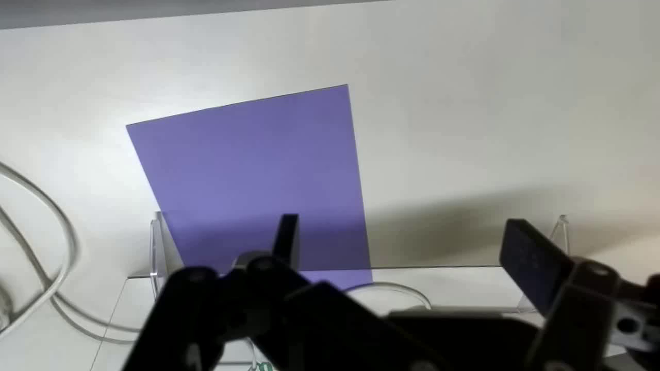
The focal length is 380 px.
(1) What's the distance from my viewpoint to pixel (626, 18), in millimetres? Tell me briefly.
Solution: Pixel (626, 18) appears at a camera distance of 469 millimetres.
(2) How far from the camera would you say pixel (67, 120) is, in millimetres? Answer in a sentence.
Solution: The estimated depth of pixel (67, 120) from the camera is 408 millimetres.
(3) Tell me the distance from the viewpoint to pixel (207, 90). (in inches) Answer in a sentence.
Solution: In this image, the depth of pixel (207, 90) is roughly 16.6 inches.
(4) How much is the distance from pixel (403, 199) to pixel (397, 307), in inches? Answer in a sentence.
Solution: Measured in 3D, the distance from pixel (403, 199) to pixel (397, 307) is 8.1 inches.
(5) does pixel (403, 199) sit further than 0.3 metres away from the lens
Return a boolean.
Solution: True
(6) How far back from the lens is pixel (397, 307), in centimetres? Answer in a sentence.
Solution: From where the picture was taken, pixel (397, 307) is about 63.6 centimetres away.
